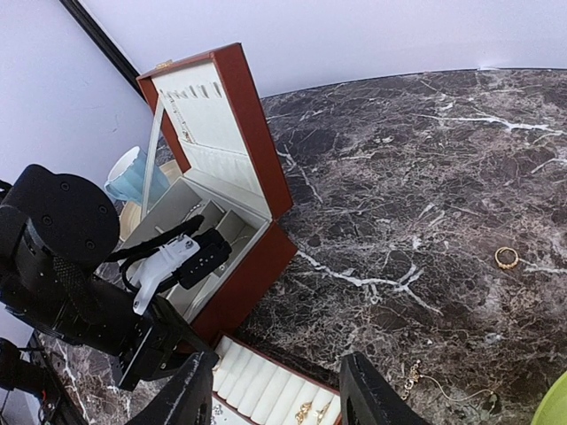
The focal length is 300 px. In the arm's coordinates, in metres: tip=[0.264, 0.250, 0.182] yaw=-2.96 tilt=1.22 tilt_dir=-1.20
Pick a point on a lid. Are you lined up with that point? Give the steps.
Lid: at (215, 130)
Spot straight below the gripper: (371, 402)
Gap right in the picture ≈ -0.095 m
Gap up in the picture ≈ 0.263 m
Picture right, in the arm's axes = (cos(yaw), sin(yaw)) = (cos(-2.96), sin(-2.96)) = (-0.984, -0.181)
Picture up, in the arm's axes = (-sin(yaw), cos(yaw)) = (0.181, -0.984)
Move = gap right × picture right + gap up × picture up = -0.095 × (-0.984, -0.181) + 0.263 × (0.181, -0.984) = (0.141, -0.242) m
Target = tip + move = (0.264, 0.250) + (0.141, -0.242) = (0.405, 0.008) m
Distance to move = √(0.141² + (-0.242)²) = 0.280 m
Lined up (within 0.02 m)? 0.280 ≥ 0.02, so no
